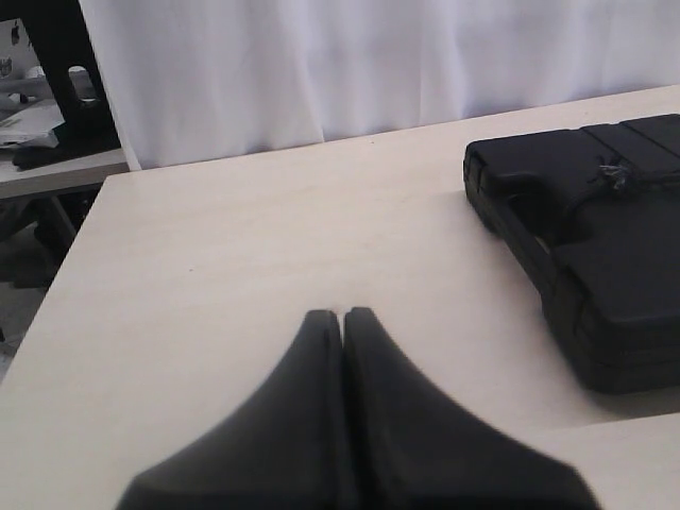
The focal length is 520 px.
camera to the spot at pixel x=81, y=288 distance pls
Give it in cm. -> 45.7 centimetres
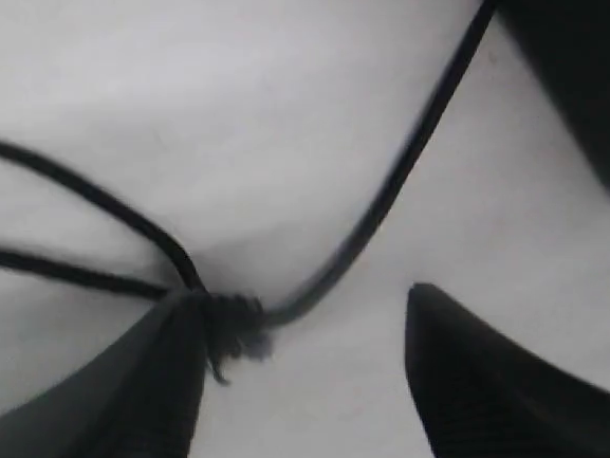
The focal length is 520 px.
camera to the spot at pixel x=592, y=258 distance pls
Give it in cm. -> 28.6 centimetres
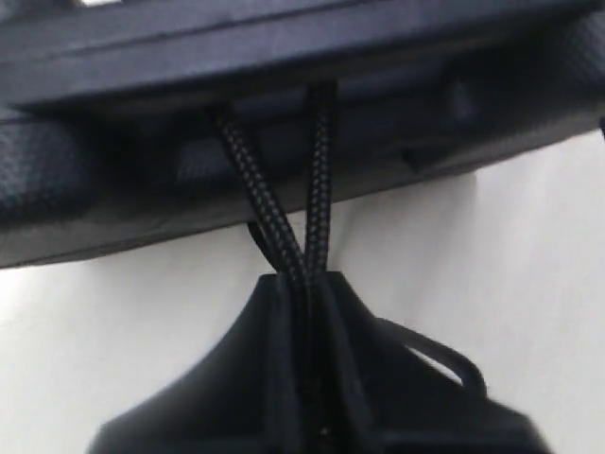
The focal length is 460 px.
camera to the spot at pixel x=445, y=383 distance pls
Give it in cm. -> 6.7 centimetres
